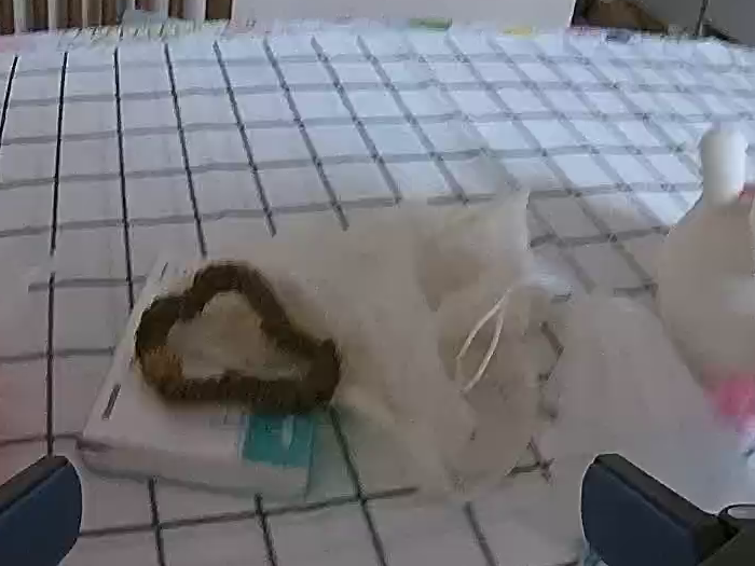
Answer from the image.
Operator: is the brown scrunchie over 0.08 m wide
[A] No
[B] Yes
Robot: A
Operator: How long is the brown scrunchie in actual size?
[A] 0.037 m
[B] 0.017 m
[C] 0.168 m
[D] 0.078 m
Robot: D
